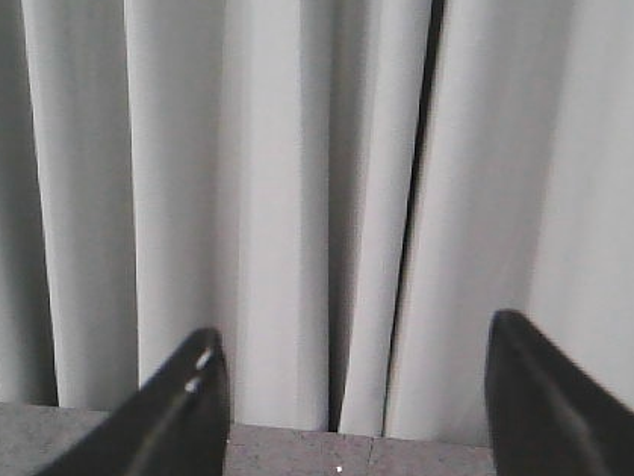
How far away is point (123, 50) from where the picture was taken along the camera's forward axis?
652 millimetres

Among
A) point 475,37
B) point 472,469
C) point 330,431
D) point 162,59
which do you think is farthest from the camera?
point 330,431

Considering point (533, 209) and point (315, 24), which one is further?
point (533, 209)

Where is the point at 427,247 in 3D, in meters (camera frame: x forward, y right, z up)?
(0.638, 0.095, -0.008)

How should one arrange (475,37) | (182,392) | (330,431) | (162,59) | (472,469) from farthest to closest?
(330,431) > (472,469) > (162,59) > (475,37) > (182,392)

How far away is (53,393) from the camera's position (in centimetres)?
81.5

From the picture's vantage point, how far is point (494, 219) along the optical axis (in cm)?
64.7

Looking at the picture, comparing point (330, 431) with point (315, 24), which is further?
point (330, 431)

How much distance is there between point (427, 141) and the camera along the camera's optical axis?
0.613 m

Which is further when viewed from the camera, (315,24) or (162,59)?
(162,59)

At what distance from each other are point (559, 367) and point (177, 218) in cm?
61.7

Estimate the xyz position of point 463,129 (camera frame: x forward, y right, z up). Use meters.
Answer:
(0.597, 0.120, 0.088)

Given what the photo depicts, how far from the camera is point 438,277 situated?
64.7 centimetres

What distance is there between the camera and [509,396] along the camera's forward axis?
0.327 feet

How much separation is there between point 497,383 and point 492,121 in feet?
1.733

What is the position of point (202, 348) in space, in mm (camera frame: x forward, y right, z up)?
(105, -16, -15)

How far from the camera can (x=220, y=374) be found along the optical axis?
10.4cm

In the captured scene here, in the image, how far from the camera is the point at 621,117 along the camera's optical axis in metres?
0.596

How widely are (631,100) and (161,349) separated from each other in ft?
1.575

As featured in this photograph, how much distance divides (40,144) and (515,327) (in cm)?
63.9

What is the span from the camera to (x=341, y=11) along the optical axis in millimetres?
600

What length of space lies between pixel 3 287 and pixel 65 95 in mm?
204

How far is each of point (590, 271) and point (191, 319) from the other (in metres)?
0.373
